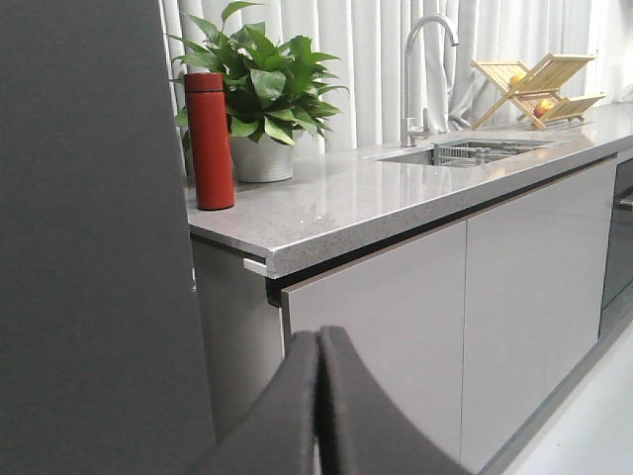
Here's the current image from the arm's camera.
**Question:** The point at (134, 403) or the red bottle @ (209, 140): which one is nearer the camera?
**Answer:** The point at (134, 403).

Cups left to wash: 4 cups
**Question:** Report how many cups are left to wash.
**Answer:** There are 4 cups left to wash.

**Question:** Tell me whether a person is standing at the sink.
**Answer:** No, nobody is standing at the sink.

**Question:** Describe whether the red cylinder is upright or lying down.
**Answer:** Standing upright.

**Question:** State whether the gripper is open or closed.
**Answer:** It looks closed.

